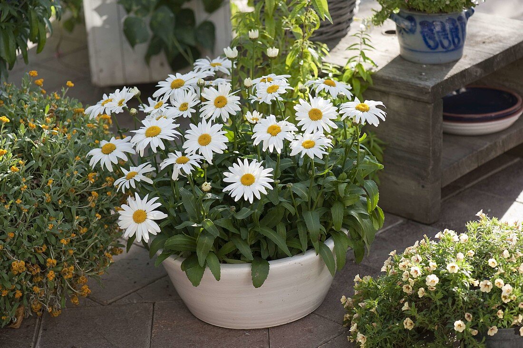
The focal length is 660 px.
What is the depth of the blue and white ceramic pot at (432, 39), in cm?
264.6
